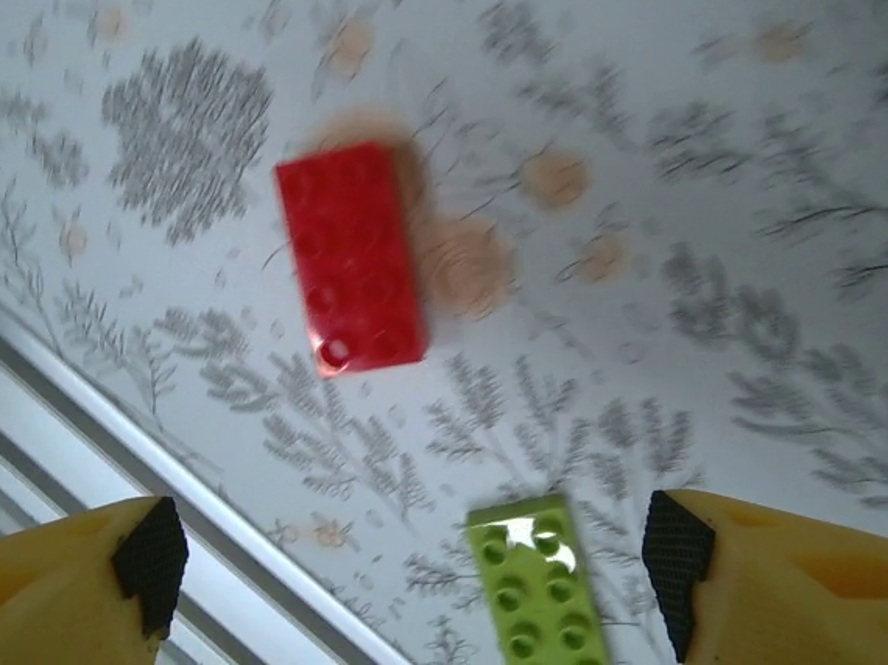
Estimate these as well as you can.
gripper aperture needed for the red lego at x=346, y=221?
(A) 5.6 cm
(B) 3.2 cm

(B)

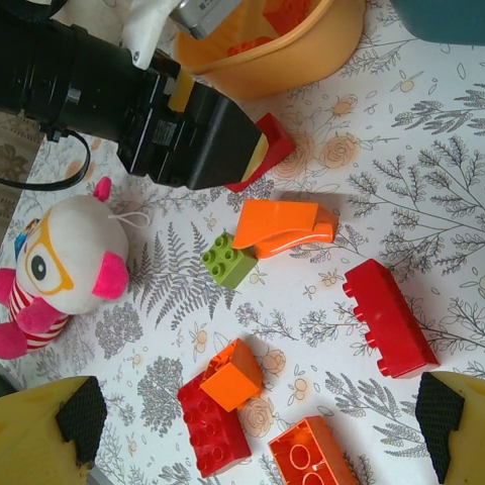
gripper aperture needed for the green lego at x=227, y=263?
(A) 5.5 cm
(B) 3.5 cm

(B)

